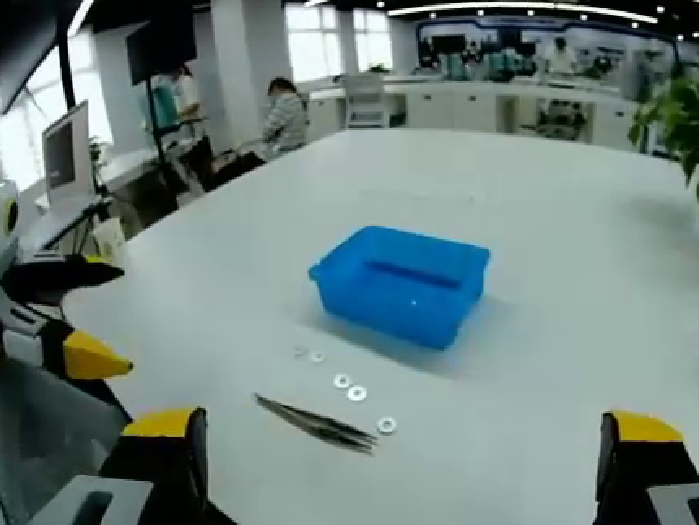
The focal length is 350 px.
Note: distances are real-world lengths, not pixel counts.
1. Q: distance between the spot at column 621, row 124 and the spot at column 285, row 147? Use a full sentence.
The distance from the spot at column 621, row 124 to the spot at column 285, row 147 is 2.4 m.
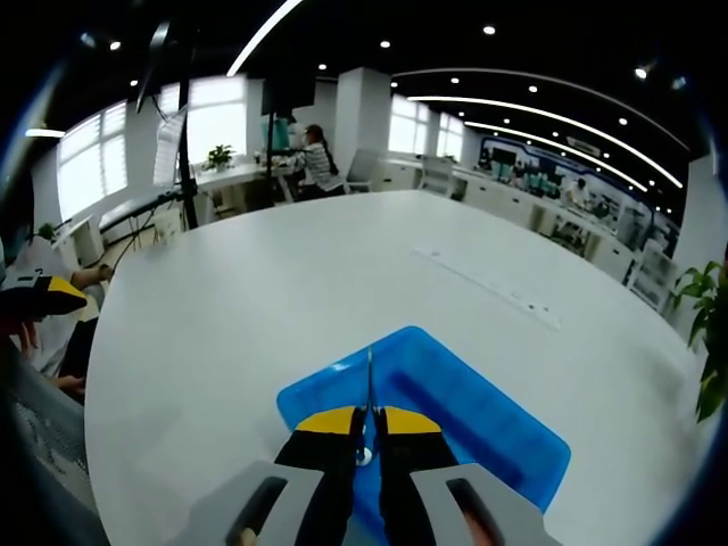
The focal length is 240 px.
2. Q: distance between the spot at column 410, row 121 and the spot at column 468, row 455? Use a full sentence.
The distance from the spot at column 410, row 121 to the spot at column 468, row 455 is 6.0 m.
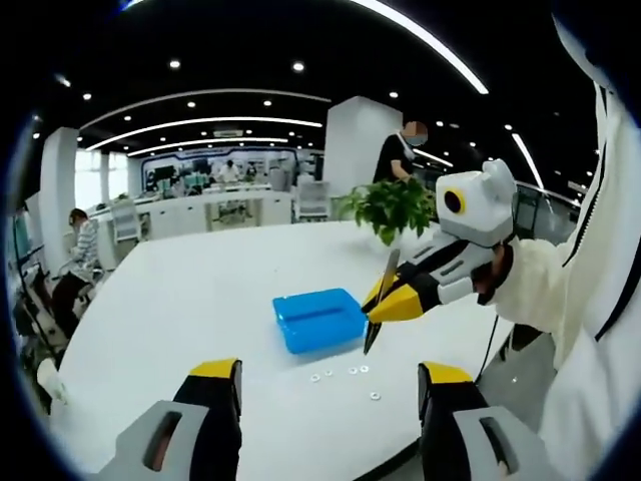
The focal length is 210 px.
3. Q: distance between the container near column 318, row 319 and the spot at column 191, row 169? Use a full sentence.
The distance from the container near column 318, row 319 to the spot at column 191, row 169 is 5.7 m.
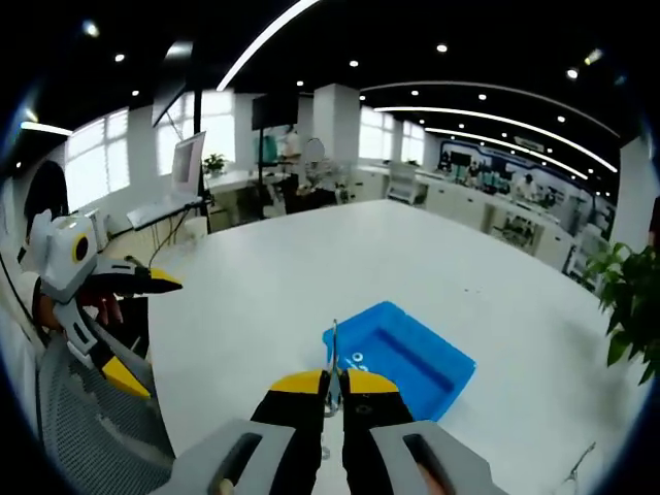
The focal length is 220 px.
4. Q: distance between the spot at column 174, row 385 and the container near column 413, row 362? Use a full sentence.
The distance from the spot at column 174, row 385 to the container near column 413, row 362 is 0.3 m.
